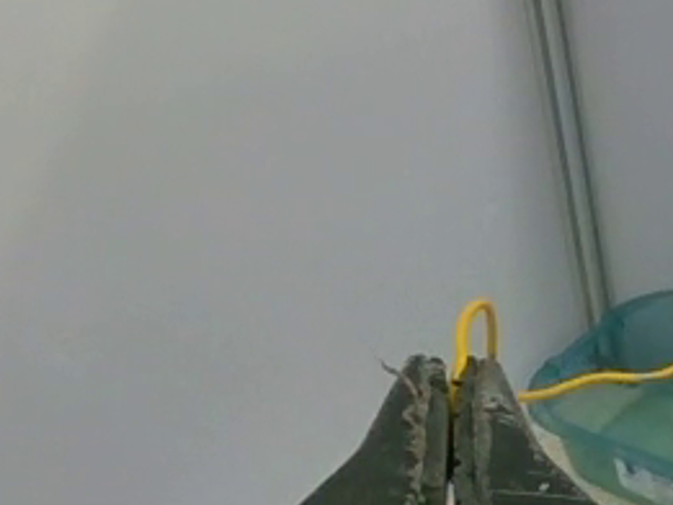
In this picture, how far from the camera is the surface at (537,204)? 43.3 inches
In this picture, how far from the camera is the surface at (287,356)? 35.8 inches
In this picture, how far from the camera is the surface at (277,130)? 34.0 inches
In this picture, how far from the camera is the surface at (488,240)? 41.7 inches
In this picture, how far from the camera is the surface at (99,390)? 31.3 inches
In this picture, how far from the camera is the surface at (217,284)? 33.5 inches
